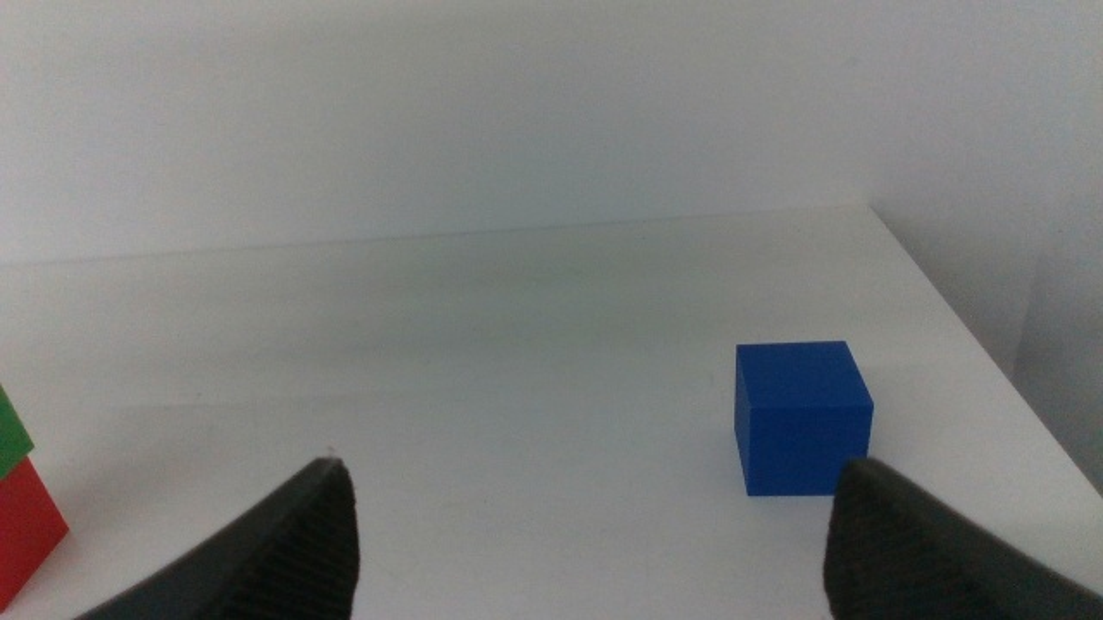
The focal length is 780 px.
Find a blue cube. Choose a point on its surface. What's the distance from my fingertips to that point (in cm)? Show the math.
Where the fingertips would meet: at (588, 524), depth ≈ 11.9 cm
Blue cube: at (802, 415), depth ≈ 32.6 cm
Forward = object depth - fingertip depth = 32.6 - 11.9 = 20.7 cm
Right of the fingertips ≈ 10.2 cm
Down from the fingertips ≈ 1.0 cm
Distance = √(forward² + right² + down²) = √(20.7² + 10.2² + 1.0²) = 23.1 cm
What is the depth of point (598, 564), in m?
0.325
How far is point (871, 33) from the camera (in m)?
0.564
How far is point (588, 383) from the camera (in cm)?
44.2
